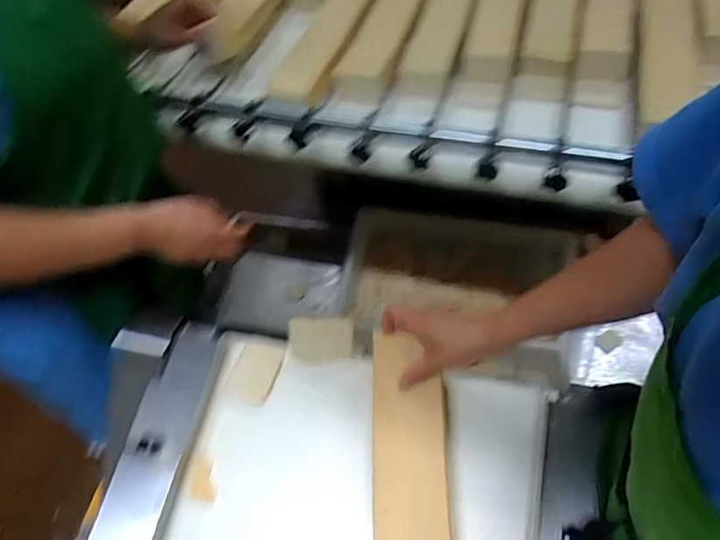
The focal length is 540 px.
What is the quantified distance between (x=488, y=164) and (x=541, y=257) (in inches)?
40.51

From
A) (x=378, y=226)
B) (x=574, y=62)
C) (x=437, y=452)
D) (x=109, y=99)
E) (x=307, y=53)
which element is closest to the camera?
(x=437, y=452)

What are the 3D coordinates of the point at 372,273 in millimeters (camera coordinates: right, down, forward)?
(41, 10, 1688)

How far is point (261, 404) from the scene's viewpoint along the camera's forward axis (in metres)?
0.66

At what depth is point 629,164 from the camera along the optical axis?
2.299 ft

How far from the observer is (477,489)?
1.901 ft

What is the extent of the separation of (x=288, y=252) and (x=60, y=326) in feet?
3.51

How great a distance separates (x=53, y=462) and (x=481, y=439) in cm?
169.5

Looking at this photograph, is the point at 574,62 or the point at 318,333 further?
the point at 574,62

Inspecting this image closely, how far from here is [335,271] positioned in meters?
1.87

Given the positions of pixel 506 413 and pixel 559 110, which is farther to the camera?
pixel 559 110

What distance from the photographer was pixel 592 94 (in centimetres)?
80.4

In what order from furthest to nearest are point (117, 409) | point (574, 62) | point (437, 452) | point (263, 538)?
point (117, 409) > point (574, 62) > point (263, 538) > point (437, 452)

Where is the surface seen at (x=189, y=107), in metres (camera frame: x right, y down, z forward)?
(-0.274, -0.264, 0.894)

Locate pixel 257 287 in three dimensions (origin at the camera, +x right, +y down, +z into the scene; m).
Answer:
(-0.338, 0.057, 1.812)

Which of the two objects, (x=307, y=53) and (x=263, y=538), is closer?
(x=263, y=538)

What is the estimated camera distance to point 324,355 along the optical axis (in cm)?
66.3

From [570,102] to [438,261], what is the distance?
0.94m

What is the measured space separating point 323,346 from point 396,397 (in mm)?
125

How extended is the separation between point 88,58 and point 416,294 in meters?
1.19

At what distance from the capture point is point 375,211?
161.9cm

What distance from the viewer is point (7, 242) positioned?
623 mm

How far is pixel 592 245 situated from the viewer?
1660 millimetres
